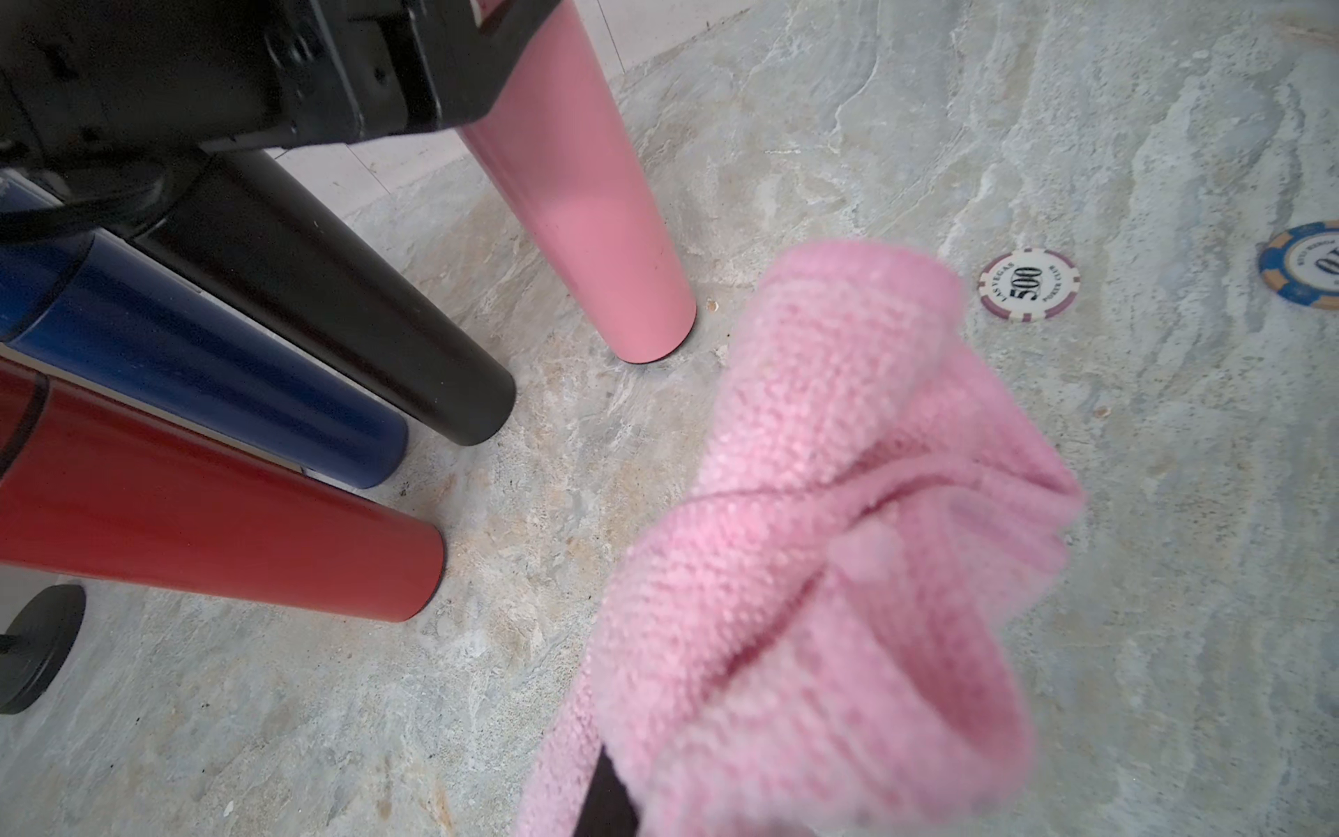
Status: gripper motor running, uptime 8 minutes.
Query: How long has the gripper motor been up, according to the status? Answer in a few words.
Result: 8 minutes
Query: Determine whether the black thermos at [327, 304] is wider than 4 cm. Return a boolean.
Result: True
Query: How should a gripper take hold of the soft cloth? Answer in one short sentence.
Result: Pinch a fold of the fabric firmly and lift it slowly so it doesn't slip.
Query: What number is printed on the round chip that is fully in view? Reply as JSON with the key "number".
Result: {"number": 500}
Query: From this vantage point, how far off is the thing at [1196, 506], in centimeters? Round it.
Result: About 18 cm.
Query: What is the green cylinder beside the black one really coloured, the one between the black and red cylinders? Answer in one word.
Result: Blue
